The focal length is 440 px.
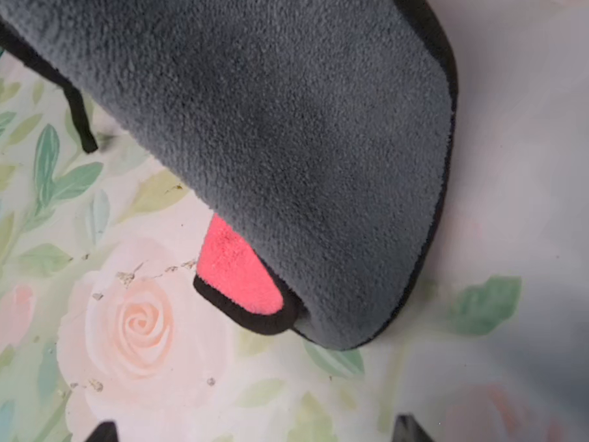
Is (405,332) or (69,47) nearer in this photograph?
(69,47)

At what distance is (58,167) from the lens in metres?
0.291

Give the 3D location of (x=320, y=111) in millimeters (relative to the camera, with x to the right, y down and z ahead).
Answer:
(8, -34, 142)

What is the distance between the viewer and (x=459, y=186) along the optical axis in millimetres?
215

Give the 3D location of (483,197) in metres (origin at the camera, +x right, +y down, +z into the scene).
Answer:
(0.084, -0.011, 0.211)

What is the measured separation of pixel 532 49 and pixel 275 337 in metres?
0.181

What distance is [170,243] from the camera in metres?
0.249

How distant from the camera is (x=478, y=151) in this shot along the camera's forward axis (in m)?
0.217

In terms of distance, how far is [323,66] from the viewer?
139 mm

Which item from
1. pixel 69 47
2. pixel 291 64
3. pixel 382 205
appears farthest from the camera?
pixel 382 205

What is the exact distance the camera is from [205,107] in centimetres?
11.4

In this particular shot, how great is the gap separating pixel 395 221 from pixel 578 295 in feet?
0.265

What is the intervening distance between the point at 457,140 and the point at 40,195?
10.50 inches

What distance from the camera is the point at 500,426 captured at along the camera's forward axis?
0.187m

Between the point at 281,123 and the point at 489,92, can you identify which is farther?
the point at 489,92

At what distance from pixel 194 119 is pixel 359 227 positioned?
7.2cm

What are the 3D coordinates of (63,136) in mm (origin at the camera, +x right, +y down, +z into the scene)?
(-169, -58, 299)

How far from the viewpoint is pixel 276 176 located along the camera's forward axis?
0.133 metres

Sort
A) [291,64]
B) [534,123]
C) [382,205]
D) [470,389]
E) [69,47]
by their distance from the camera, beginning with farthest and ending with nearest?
[534,123] → [470,389] → [382,205] → [291,64] → [69,47]

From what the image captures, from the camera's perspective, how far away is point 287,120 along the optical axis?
0.439ft

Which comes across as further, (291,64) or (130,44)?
(291,64)

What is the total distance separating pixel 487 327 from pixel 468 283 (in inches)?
0.69

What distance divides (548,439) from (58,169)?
30.2 cm
